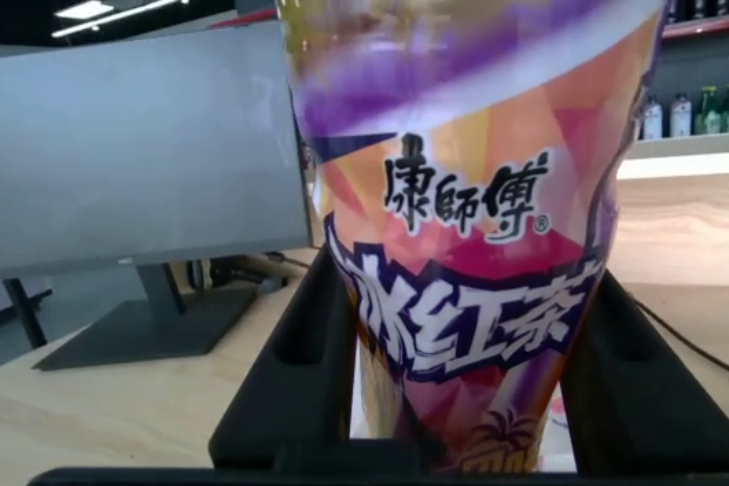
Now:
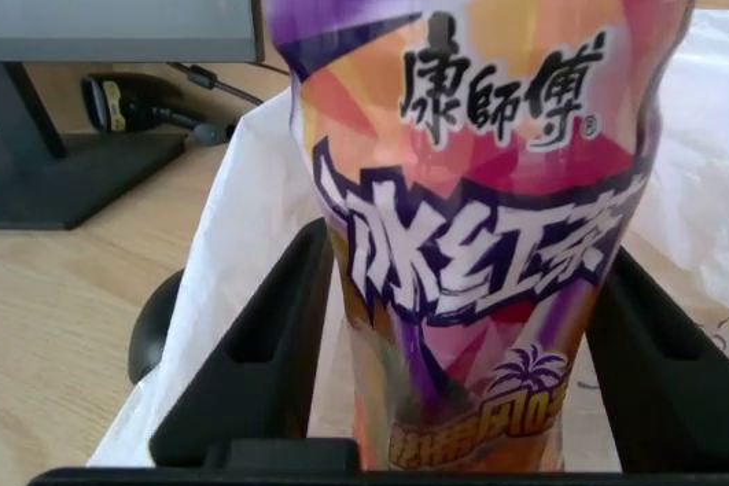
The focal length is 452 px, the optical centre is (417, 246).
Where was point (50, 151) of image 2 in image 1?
[178, 309]
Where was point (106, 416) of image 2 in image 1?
hidden
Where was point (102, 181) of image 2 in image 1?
[215, 323]
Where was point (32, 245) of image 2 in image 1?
[186, 364]
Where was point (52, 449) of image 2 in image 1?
hidden
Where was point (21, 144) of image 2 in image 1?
[161, 306]
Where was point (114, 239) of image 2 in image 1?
[233, 356]
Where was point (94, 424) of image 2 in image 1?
hidden
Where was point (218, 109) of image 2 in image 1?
[275, 267]
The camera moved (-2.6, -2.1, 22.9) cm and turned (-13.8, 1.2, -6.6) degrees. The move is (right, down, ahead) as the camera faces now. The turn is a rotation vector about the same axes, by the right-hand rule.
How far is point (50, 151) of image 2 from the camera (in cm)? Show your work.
Match in image 1: (178, 309)
Lens distortion: small
Without the rotation = (178, 309) rotated by (13.8, -1.2, 6.6) degrees = (166, 171)
Disparity in x = 166 − 50 = 116 px
Pixels from centre = 166 − 417 = -251 px
Depth = (focal length × move right − pixels from centre × move ahead) ÷ disparity = (452 × (-2.6) − (-251) × 22.9) ÷ 116 = (-1175.2 − (-5747.9)) ÷ 116 = 4572.7 ÷ 116 = 39.4 cm
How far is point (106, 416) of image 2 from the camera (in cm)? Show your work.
Match in image 1: hidden, so can't triangulate
Depth by eye ≈ 18.4 cm
